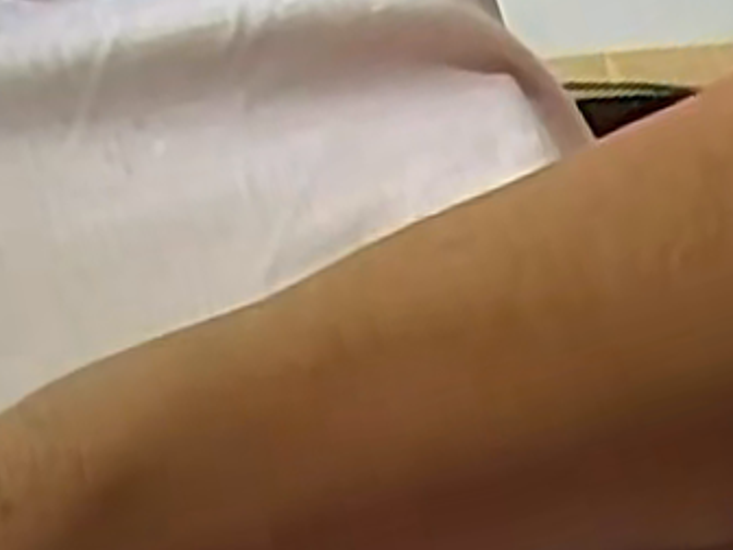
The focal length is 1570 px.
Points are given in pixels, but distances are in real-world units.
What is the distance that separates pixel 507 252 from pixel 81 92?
6.77 inches

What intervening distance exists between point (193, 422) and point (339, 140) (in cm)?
16.5

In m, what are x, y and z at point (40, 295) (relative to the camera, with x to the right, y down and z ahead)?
(-0.081, 0.005, 0.389)

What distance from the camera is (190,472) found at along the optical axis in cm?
25.7

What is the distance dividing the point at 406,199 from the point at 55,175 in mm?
92

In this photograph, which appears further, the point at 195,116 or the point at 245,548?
the point at 195,116

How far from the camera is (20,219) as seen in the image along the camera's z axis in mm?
401

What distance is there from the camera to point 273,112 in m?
0.418

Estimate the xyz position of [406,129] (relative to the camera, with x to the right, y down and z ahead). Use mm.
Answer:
(11, -38, 413)

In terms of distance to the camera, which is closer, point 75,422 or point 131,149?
point 75,422

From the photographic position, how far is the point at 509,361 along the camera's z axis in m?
0.280

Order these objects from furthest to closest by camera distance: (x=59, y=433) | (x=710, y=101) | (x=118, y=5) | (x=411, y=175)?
(x=118, y=5), (x=411, y=175), (x=710, y=101), (x=59, y=433)

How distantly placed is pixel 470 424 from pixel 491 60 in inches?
6.89

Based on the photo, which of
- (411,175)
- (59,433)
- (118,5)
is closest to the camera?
(59,433)

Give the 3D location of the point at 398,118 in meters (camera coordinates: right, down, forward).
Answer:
(0.008, -0.041, 0.415)

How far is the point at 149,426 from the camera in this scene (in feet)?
0.851

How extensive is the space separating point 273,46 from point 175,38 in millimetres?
28

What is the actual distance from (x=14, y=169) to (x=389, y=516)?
18.0cm

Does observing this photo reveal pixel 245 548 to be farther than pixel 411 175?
No

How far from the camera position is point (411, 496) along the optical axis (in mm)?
276

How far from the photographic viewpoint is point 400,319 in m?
0.284

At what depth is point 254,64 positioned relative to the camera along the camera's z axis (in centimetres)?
42.3

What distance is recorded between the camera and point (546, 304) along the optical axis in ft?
0.932
